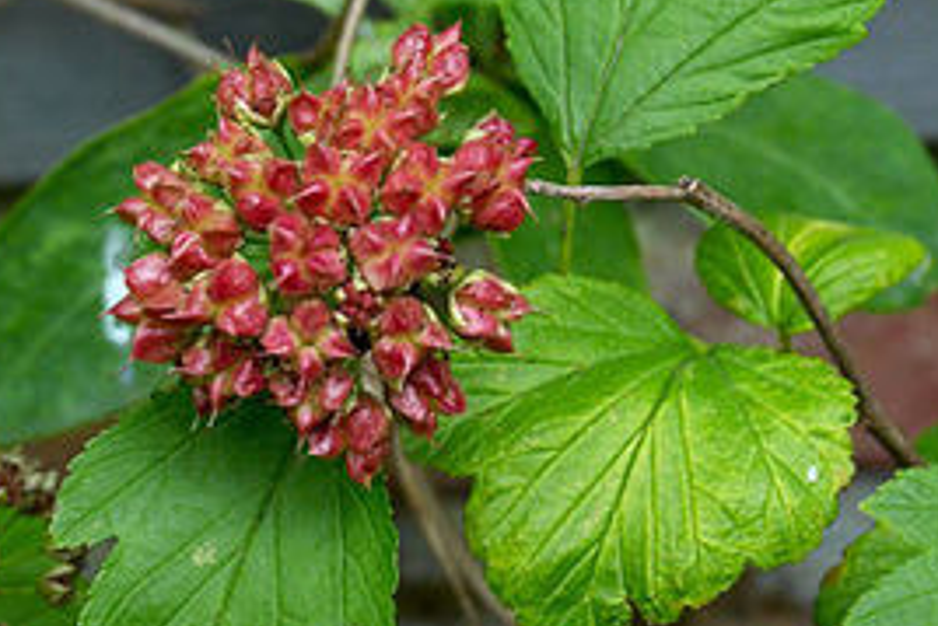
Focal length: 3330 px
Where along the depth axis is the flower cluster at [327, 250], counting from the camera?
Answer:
0.42 metres
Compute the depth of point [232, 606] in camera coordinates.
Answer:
0.44 metres
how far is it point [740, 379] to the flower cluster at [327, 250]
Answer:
0.07 metres
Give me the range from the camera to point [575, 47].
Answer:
0.47 metres
